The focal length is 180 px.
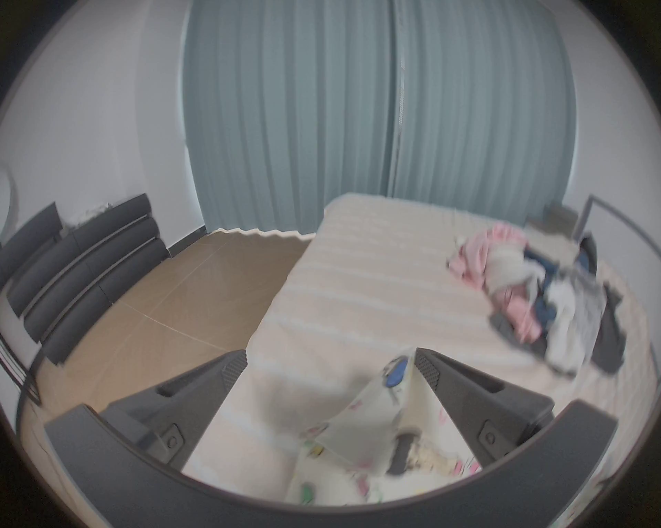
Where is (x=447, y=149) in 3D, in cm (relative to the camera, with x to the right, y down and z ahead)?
(75.5, -73.8, 89.5)

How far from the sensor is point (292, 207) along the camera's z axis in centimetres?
133.7

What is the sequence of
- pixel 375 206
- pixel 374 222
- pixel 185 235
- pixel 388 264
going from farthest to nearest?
pixel 185 235 > pixel 375 206 > pixel 374 222 > pixel 388 264

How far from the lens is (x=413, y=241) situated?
0.500 metres

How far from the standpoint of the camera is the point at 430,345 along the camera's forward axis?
0.229 metres

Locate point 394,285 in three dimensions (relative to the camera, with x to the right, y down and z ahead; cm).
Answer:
(12.9, 4.4, 34.2)

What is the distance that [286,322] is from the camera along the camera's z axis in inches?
10.66

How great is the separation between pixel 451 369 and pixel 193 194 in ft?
6.178

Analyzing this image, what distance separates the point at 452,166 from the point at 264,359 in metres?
1.398

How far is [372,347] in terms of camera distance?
0.234 meters

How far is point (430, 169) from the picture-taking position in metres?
0.994

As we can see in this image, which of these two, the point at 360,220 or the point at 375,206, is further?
the point at 375,206

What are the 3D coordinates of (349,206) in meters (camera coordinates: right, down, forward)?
(0.087, -0.257, 0.773)

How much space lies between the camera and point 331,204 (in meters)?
0.935

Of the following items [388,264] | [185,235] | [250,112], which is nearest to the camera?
[388,264]

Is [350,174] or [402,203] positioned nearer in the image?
[402,203]

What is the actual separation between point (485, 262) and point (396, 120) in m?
1.003

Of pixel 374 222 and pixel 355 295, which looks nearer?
pixel 355 295

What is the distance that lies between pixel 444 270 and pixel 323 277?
0.290 m

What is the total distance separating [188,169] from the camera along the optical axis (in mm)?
1156

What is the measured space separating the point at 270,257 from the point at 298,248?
0.229m

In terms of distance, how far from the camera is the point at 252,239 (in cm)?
143.7

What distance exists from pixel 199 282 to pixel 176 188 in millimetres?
858
